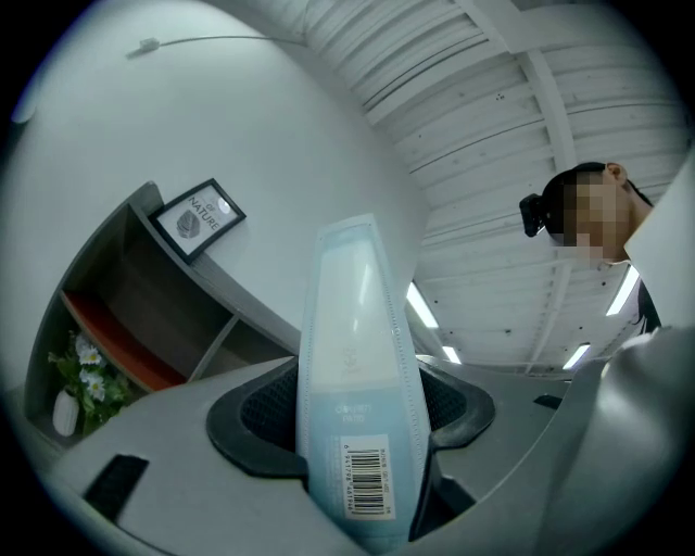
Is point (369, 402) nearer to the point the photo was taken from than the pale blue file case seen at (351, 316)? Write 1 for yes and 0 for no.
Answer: 1
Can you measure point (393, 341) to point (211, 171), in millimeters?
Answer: About 598 millimeters, straight-line.
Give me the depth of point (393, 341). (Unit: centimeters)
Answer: The depth is 9.5 centimeters.
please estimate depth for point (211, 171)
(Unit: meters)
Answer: Roughly 0.336 meters from the viewpoint.
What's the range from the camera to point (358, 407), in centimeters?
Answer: Its depth is about 7.7 centimeters.
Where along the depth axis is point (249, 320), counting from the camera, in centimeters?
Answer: Its depth is about 27.7 centimeters.
